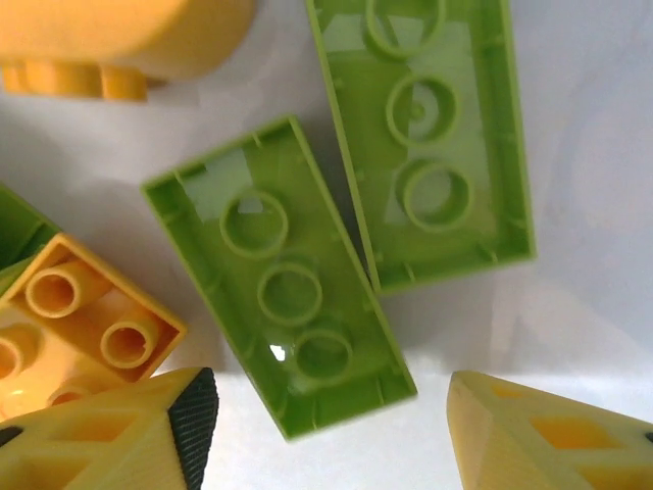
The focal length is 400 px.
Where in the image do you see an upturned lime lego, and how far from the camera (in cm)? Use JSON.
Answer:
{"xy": [282, 276], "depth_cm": 8.2}

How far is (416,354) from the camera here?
9.8cm

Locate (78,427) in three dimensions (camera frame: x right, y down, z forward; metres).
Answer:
(-0.042, 0.031, 0.068)

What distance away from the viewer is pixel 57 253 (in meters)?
0.080

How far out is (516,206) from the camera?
7.6cm

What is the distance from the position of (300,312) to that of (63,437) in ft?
0.149

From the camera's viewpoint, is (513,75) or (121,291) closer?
(513,75)

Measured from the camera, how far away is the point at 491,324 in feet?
0.312

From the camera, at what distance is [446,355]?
0.321ft

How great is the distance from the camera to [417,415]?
0.104 metres

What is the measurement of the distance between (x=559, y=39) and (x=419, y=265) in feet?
0.168

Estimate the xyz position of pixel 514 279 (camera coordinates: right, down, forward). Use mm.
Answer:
(44, 8, 92)

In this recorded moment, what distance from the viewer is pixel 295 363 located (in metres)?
0.085

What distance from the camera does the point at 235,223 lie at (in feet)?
0.259

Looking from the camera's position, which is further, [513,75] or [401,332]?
[401,332]

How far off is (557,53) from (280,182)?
5.9 centimetres

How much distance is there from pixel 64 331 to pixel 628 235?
4.81 inches
